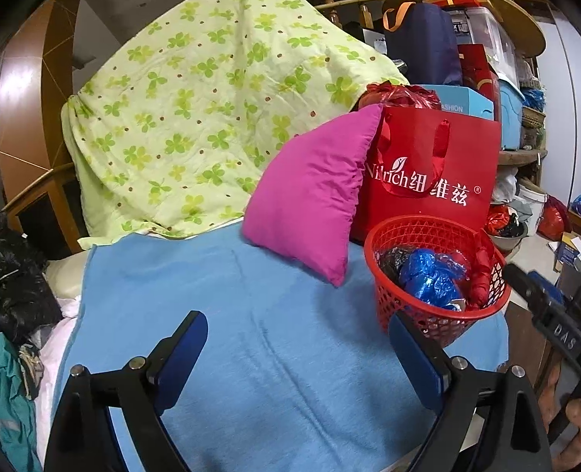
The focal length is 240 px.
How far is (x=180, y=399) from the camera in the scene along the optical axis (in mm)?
269

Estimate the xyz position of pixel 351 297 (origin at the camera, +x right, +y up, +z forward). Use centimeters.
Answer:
(11.6, -11.5, 42.8)

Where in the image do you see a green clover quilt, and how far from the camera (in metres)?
(204, 111), 0.906 metres

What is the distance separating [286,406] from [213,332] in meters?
0.198

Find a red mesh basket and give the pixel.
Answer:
(389, 300)

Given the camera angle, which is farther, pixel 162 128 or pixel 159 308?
pixel 162 128

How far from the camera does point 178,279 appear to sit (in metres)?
0.548

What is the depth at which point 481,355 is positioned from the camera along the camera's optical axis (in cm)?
27.0

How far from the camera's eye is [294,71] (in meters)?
0.666

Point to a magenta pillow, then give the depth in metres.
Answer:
[308,199], 0.468 metres

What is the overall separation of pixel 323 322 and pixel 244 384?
6.57 inches

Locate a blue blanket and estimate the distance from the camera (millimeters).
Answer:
(258, 350), 342 millimeters

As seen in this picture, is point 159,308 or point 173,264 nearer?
point 159,308

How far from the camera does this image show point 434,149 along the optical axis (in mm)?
356

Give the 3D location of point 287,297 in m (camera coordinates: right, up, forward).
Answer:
(-0.005, -0.116, 0.442)

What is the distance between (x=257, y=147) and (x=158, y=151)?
44.1 cm

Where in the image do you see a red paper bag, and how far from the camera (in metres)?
(432,176), 0.376 metres

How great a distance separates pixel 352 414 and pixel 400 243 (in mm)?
297

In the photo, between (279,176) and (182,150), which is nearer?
(279,176)

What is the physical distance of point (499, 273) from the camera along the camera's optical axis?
0.253 meters

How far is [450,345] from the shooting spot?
29.3cm

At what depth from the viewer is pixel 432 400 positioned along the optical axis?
0.059m
